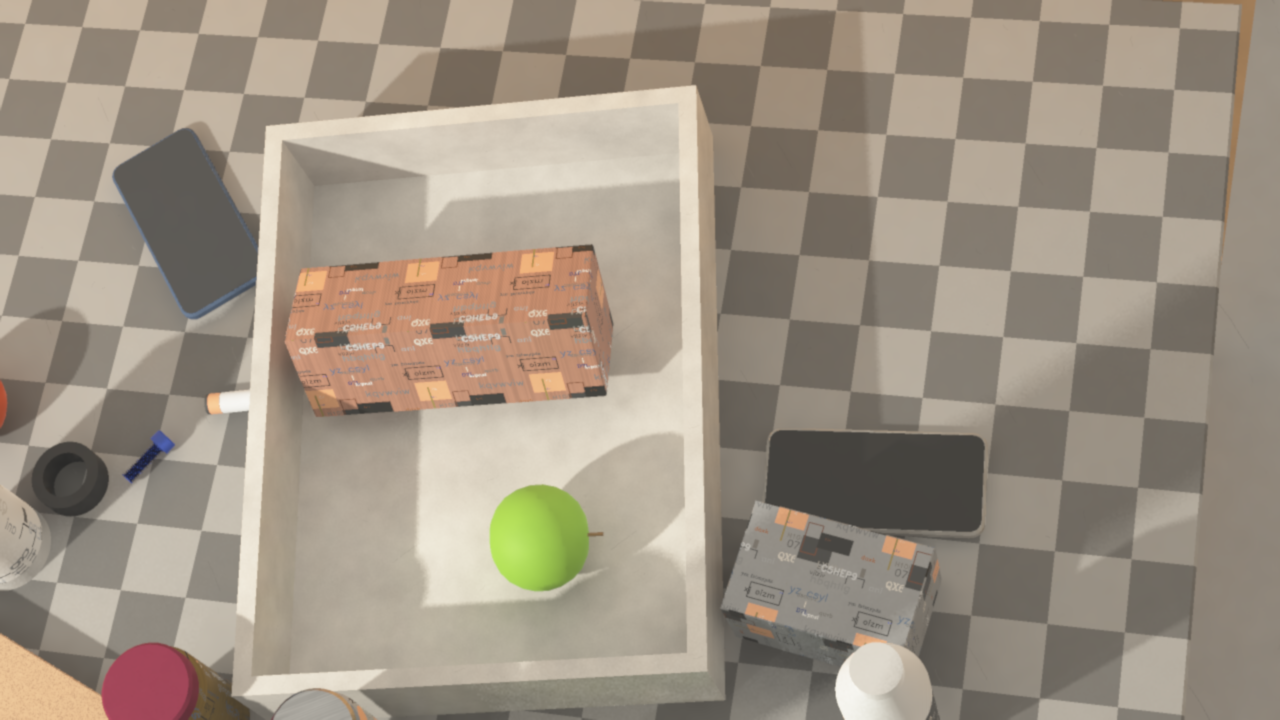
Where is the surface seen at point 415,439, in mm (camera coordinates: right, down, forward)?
(-152, 54, 1544)

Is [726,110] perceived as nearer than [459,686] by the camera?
No

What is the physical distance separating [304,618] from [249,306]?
237 millimetres

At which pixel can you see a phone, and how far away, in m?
(881, 479), 1.469 m

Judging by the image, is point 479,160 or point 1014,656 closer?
point 1014,656

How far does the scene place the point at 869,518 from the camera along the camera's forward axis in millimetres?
1461

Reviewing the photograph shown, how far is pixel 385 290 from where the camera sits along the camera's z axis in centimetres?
150.0

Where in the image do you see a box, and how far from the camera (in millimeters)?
(452,331), 1468 millimeters

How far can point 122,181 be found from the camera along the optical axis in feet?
5.43

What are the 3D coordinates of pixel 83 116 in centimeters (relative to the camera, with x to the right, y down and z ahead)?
(-41.3, -18.1, 169.3)

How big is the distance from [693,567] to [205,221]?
1.549 feet

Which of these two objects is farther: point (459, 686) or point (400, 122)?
point (400, 122)

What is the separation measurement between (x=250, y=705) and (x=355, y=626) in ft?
0.30

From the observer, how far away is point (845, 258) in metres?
1.54

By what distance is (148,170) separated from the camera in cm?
165.6

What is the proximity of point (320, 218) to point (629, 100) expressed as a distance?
25.0 centimetres

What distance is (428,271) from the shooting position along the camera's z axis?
4.938ft

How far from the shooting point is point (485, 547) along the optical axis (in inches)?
59.30

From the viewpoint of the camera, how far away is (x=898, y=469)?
4.820 ft
